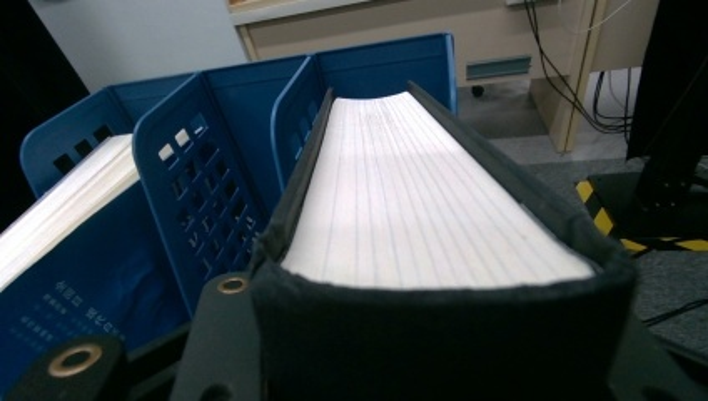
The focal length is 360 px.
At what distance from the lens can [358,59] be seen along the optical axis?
8.91 inches

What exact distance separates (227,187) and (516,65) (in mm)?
1292

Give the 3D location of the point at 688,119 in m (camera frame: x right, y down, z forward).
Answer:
(0.872, -0.209, 0.936)

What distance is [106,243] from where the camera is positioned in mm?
198

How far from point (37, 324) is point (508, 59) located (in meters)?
1.410

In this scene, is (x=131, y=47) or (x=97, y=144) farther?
(x=131, y=47)

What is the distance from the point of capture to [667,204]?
3.675 feet

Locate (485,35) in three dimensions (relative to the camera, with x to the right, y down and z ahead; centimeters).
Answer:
(44.8, -55.7, 122.4)

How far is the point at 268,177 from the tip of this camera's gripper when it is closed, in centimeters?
20.3

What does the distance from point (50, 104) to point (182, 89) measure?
1441 mm

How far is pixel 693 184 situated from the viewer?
1.157m

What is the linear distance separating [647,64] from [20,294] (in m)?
1.282

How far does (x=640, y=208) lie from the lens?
115.1 cm

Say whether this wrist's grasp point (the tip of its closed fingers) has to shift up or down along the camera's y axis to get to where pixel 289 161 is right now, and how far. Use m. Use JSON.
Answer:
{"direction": "up", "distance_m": 0.026}

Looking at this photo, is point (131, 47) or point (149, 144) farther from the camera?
point (131, 47)

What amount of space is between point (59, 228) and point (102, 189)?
0.103 ft

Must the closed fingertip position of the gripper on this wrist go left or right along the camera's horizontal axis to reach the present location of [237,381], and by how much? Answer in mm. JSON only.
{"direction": "left", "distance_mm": 27}

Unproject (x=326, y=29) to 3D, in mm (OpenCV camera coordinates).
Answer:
(-93, -602, 1275)

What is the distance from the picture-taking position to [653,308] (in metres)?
0.944

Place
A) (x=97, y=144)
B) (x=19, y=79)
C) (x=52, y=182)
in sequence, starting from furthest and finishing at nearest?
(x=19, y=79) → (x=97, y=144) → (x=52, y=182)

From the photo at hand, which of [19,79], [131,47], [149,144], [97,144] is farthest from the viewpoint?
[131,47]

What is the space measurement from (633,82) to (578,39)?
15.71 inches

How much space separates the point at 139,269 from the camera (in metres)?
0.221

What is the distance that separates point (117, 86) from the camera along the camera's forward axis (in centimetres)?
26.8

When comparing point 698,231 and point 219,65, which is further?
point 219,65

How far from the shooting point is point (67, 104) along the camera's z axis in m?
1.311

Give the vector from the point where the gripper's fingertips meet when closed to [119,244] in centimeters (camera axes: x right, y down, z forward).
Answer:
(-14.2, 1.9, 9.3)
